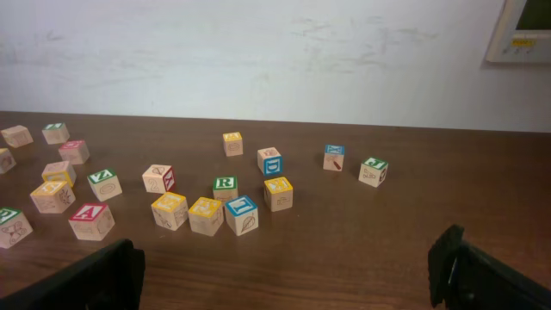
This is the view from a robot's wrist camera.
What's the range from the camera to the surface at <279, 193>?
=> Roughly 36.8cm.
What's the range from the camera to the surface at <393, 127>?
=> Roughly 62.7cm.
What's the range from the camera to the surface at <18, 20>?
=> Roughly 59.1cm.
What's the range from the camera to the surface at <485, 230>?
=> Roughly 34.7cm.
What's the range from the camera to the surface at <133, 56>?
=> Roughly 60.7cm.
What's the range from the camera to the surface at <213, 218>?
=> Roughly 32.7cm.
